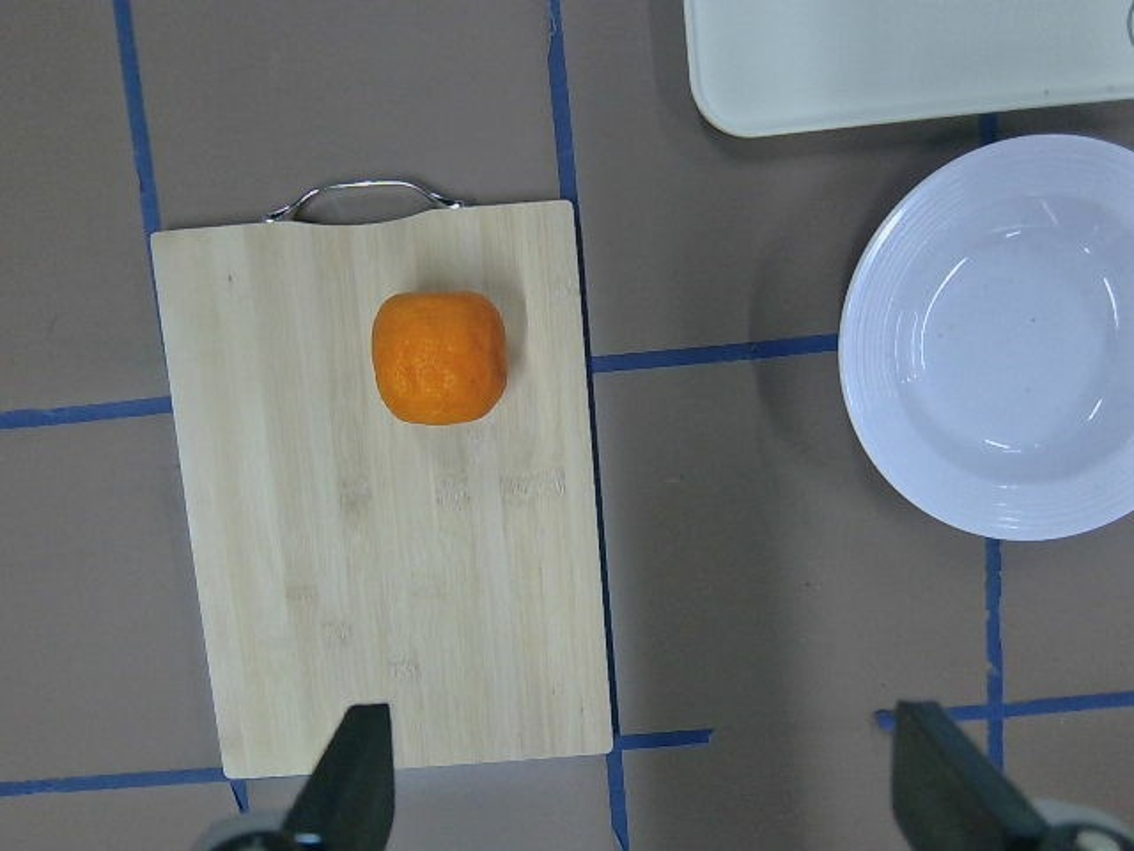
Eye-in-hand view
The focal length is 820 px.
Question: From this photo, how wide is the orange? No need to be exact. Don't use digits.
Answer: seven centimetres

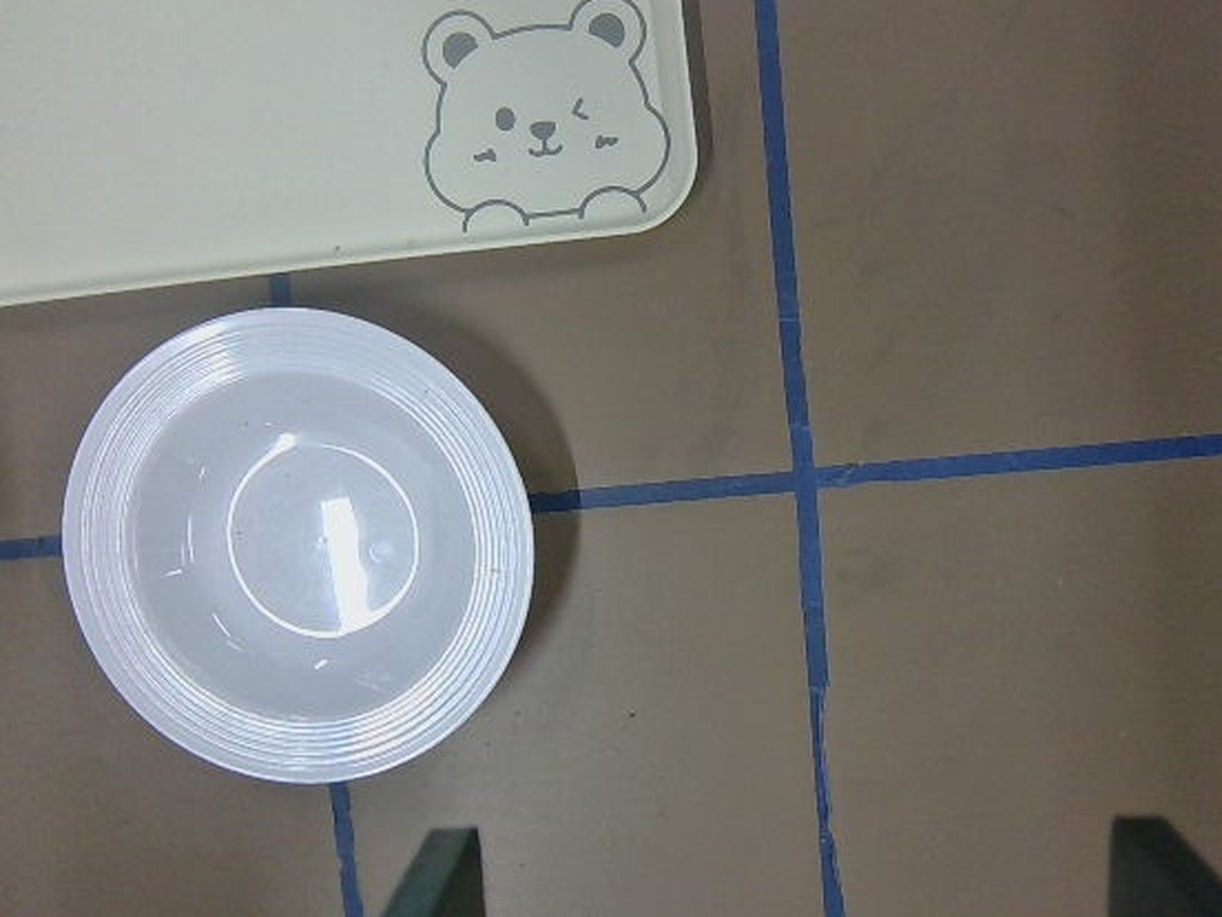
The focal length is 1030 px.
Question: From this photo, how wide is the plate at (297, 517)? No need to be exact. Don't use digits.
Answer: twenty-two centimetres

